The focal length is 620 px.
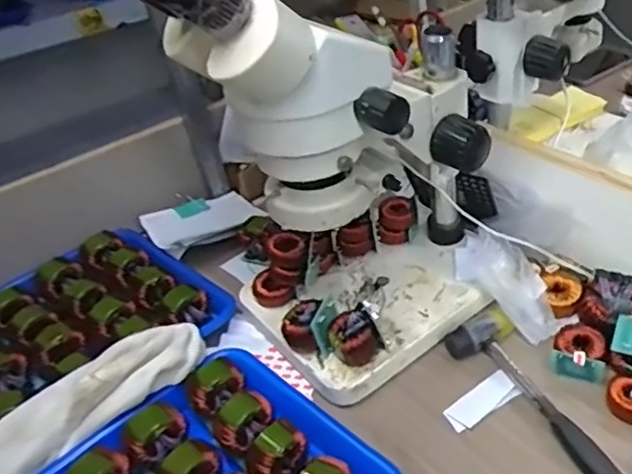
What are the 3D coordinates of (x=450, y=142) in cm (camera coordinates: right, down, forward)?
(13.3, -9.2, 58.4)

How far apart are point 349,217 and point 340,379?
0.153 metres

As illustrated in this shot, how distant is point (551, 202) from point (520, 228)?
0.156ft

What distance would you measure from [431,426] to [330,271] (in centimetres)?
21.5

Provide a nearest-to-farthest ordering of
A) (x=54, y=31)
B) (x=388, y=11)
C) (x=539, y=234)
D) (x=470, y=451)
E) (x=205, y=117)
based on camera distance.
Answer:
(x=470, y=451) < (x=539, y=234) < (x=205, y=117) < (x=54, y=31) < (x=388, y=11)

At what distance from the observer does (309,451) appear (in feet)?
1.749

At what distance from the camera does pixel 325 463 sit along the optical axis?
49.7 cm

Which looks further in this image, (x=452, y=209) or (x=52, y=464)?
(x=452, y=209)

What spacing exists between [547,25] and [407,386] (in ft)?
1.511

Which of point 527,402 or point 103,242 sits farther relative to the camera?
point 103,242

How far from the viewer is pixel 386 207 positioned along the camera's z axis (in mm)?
722

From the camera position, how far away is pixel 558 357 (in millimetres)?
562

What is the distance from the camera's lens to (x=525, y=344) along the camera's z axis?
608 millimetres

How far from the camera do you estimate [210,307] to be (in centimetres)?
70.9

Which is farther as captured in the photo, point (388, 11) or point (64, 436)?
point (388, 11)

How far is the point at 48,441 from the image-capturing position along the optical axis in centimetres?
58.6

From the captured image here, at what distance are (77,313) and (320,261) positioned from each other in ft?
0.877

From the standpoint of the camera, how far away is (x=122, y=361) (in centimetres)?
60.4

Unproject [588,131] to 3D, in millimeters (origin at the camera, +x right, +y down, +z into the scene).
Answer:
(419, -162, 882)

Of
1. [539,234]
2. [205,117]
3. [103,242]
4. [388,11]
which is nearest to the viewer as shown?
[539,234]

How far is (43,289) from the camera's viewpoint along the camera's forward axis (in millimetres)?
772

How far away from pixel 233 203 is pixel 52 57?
80.3 cm

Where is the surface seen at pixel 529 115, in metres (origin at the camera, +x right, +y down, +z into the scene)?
(0.323, -0.184, 0.881)
